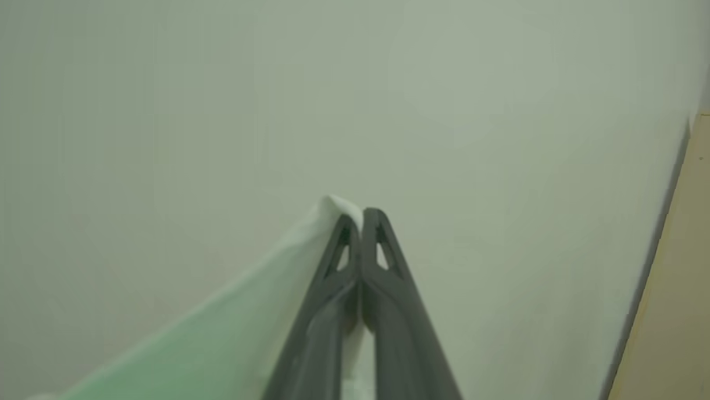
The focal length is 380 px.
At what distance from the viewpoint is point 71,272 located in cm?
24.5

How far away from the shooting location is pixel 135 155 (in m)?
0.26

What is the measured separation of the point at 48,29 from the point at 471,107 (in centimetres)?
40.1

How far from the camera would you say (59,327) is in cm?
24.2

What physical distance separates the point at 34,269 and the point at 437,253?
1.229ft

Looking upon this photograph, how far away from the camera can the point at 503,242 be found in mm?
531

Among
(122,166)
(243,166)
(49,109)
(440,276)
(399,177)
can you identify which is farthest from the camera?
(440,276)

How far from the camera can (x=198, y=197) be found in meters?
0.29

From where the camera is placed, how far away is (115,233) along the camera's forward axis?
25.9 cm

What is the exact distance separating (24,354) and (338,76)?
312mm

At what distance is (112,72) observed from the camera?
24.5 centimetres

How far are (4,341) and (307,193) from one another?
23.4 centimetres

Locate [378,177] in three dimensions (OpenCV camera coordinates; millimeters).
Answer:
(24, -23, 387)

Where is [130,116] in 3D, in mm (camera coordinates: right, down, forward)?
(-153, -57, 254)

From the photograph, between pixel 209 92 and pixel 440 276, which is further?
pixel 440 276

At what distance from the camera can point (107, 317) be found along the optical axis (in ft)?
0.85

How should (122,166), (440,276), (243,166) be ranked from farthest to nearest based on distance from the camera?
(440,276)
(243,166)
(122,166)

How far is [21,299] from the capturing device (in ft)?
0.75

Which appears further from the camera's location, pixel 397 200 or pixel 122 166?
pixel 397 200

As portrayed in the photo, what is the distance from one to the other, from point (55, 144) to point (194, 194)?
92 millimetres

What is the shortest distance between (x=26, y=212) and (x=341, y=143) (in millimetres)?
239

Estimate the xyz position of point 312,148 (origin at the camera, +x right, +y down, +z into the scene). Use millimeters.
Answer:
(-38, -46, 340)
